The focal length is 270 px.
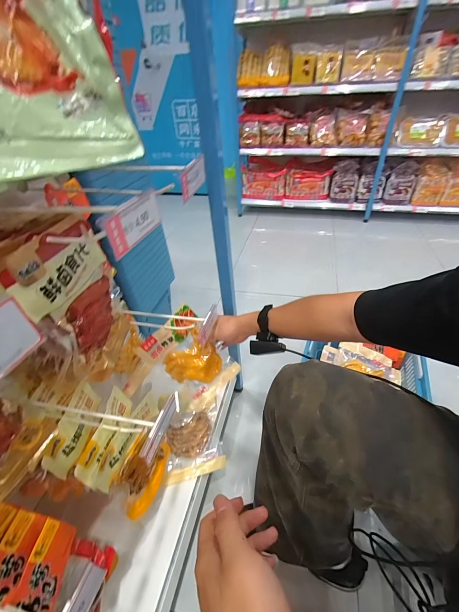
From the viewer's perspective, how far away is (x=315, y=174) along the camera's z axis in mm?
2062

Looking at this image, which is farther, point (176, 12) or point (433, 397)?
point (176, 12)

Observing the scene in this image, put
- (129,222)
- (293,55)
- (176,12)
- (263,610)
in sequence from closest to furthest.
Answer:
(263,610), (129,222), (293,55), (176,12)

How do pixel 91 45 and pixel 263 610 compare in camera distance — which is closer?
pixel 263 610

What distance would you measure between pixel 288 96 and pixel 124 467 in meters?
2.140

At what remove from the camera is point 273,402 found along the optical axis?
381 millimetres

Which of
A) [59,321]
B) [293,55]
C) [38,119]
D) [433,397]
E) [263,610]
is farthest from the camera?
[293,55]

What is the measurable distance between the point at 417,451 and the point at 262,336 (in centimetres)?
30.9

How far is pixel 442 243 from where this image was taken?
2.019 meters

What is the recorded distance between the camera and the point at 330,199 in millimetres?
2065

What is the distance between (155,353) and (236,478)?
428mm

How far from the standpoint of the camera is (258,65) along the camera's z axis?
1842 millimetres

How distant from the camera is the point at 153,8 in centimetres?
208.0

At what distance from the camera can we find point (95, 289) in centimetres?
42.3

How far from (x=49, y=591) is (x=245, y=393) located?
2.186ft

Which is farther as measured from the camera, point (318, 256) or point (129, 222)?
point (318, 256)

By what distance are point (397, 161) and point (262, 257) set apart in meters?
1.127

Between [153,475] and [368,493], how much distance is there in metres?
0.408

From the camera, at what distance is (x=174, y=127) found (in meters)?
2.471

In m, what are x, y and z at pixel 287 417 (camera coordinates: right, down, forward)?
(0.078, 0.150, 0.350)

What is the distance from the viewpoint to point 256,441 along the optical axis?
2.616 ft

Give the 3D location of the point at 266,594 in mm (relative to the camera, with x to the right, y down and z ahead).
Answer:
(24, 185, 160)

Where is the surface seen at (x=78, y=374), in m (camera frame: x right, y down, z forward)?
(-0.223, 0.105, 0.414)
